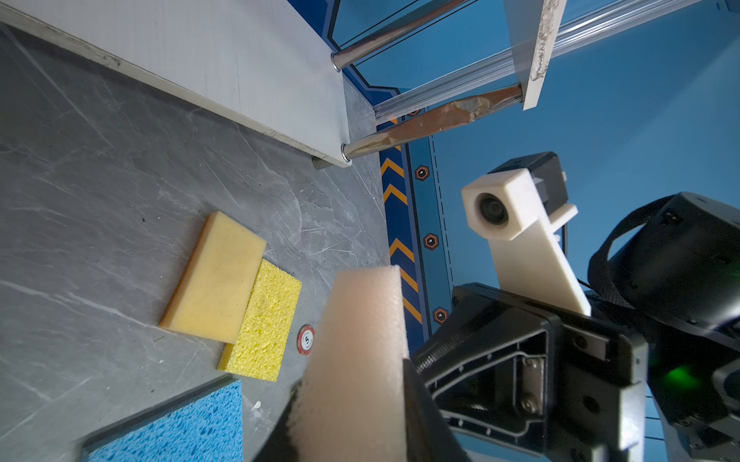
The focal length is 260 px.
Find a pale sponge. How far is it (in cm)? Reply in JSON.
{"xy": [206, 307], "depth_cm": 25.4}
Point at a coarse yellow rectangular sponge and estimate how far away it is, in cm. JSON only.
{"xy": [253, 358], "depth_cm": 29.7}
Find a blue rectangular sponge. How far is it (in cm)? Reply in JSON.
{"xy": [191, 429], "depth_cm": 23.4}
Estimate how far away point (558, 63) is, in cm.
64.2
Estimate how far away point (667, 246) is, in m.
0.147
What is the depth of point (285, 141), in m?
0.336
